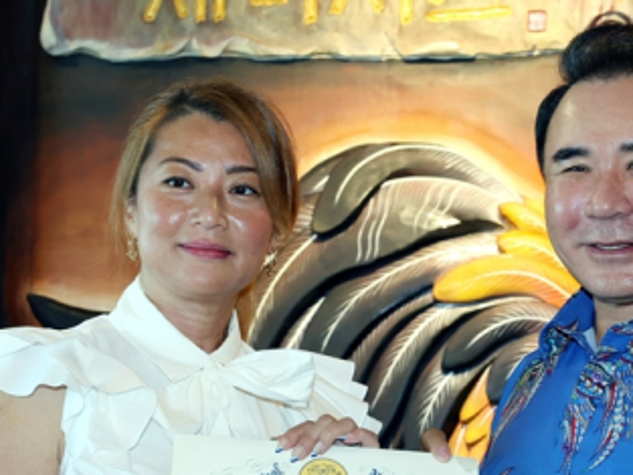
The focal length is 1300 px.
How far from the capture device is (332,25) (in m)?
3.27

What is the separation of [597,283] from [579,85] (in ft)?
1.01

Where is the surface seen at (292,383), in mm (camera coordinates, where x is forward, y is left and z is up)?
(2048, 38, -229)

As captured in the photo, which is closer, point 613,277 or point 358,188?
point 613,277

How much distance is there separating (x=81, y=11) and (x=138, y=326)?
4.93 feet

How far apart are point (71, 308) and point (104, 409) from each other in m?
1.44

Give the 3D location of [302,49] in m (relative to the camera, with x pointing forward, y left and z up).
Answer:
(3.28, 0.03, 0.47)

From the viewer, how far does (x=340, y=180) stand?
3.21 metres

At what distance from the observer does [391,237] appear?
3.17 m

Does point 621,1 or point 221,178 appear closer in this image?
point 221,178

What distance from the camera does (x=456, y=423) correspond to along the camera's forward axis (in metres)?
3.09

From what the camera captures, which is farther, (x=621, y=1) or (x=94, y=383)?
(x=621, y=1)

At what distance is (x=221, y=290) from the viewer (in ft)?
6.85

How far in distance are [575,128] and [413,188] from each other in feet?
4.15

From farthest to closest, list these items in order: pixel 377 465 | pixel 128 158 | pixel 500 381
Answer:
pixel 500 381 > pixel 128 158 > pixel 377 465

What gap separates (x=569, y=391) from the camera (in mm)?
1982

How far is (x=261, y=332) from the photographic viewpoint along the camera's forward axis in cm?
318

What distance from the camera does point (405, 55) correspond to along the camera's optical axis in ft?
10.6

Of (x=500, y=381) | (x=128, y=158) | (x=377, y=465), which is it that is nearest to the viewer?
(x=377, y=465)

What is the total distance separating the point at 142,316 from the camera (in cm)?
209

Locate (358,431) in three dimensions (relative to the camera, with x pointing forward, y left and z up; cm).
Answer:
(188, -6, -28)

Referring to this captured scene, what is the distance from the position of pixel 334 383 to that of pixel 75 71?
1.48 m

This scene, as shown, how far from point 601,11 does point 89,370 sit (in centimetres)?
176
